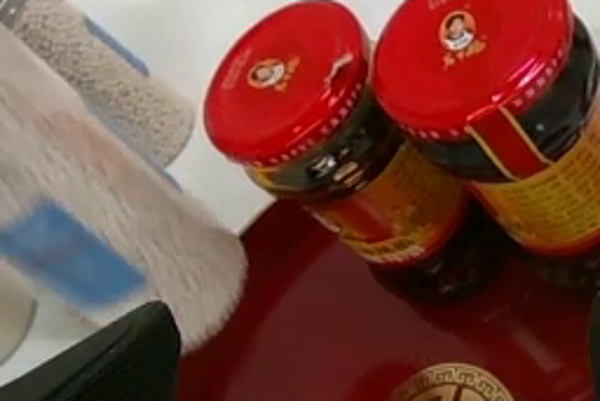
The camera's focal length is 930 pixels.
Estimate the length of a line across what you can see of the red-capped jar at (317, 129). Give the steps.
True size ≈ 13.2 cm
Endpoints: (251, 29), (428, 298)
Size in the image = √((428 − 251)² + (298 − 29)²) = 322 px
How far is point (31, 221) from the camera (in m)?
0.288
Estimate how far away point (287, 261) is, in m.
0.459
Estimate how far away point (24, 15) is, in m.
0.464
